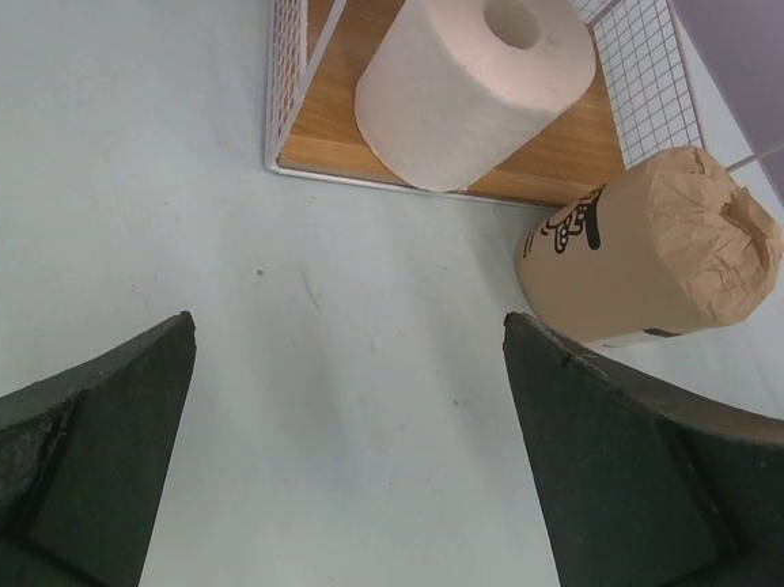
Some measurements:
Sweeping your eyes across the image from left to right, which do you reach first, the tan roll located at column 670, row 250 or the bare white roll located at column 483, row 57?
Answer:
the bare white roll
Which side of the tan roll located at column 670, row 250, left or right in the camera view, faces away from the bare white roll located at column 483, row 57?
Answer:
right
